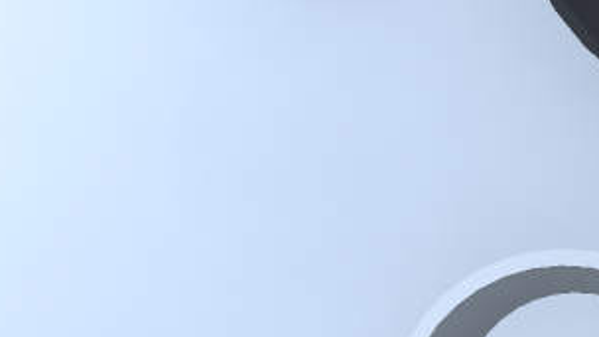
Query: What's the camera depth reading for point x=24, y=219? In cm, please. Answer in JSON.
Result: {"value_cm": 29.5}
Query: is point x=4, y=20 further away than 17 centimetres from cam
Answer in JSON.
Result: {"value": true}
Query: How far away does point x=351, y=46 sit from the point where this was shot? In cm, please. Answer in JSON.
Result: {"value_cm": 27.2}
Query: Give the depth of point x=523, y=336 relative to the camera. In cm, please. Answer in JSON.
Result: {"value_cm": 23.8}
Query: Find the distance between point x=24, y=219 and point x=292, y=225. In cm, please. Answer in JSON.
Result: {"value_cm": 8.6}
Query: Let me know whether point x=292, y=225 is farther from the camera than 40 centimetres. Answer in JSON.
Result: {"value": false}
Query: For point x=493, y=257 and point x=523, y=272, whose distance to the camera is larger? Answer in JSON.
Result: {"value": "point x=493, y=257"}
